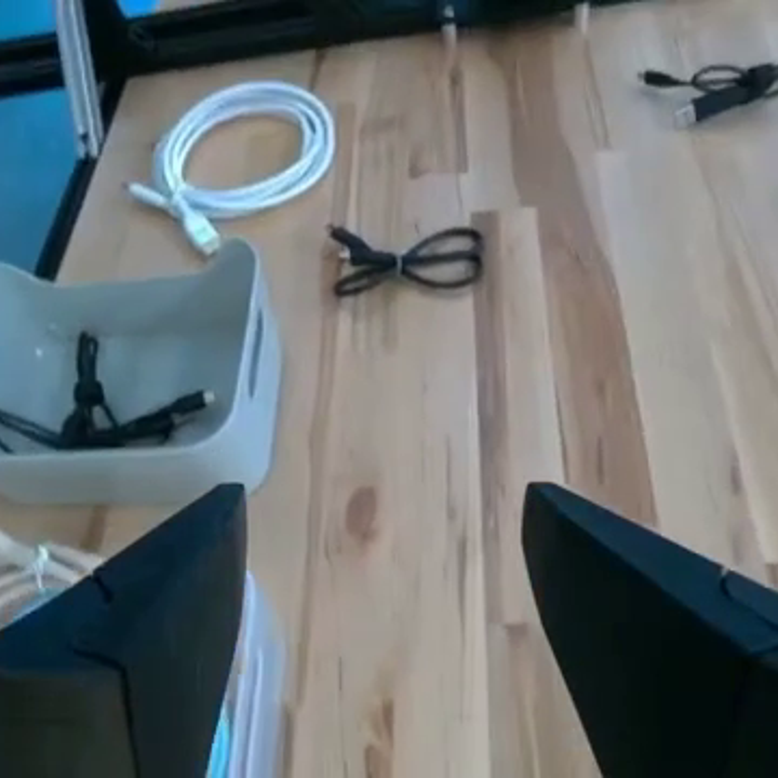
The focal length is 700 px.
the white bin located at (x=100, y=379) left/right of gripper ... left
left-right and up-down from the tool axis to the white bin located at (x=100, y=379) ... left by 6.5 in and down by 4.1 in
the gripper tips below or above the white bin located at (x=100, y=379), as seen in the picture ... below
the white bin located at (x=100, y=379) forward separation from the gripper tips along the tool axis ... 13.8 in
